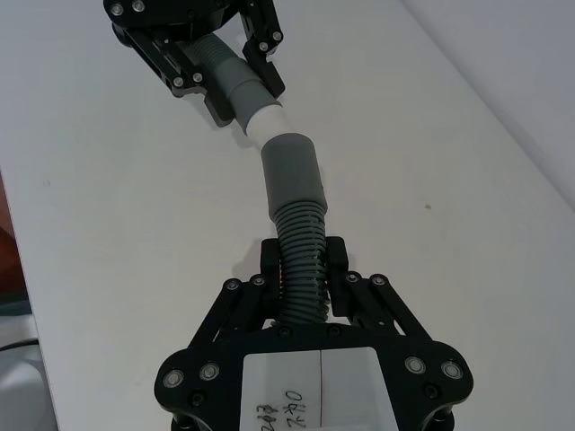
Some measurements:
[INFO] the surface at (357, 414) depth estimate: 9.2 centimetres.
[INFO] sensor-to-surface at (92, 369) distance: 21.9 centimetres.
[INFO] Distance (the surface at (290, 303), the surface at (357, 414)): 6.2 centimetres.
